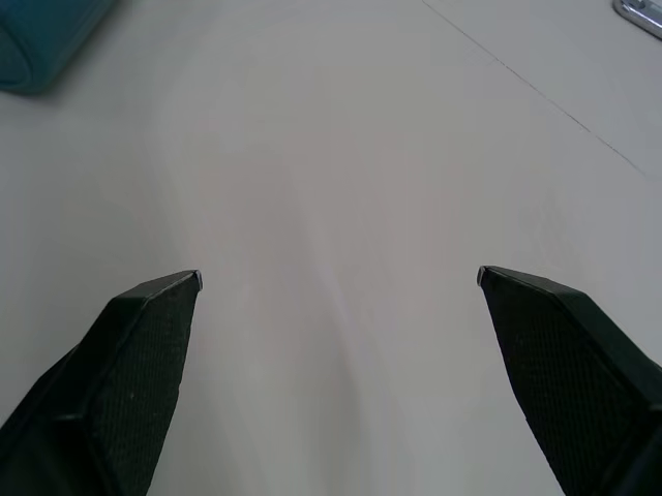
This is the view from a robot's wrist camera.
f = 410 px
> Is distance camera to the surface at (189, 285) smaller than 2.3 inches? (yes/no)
No.
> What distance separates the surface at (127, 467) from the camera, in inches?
2.4 inches.
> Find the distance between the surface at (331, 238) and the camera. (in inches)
7.5 inches.
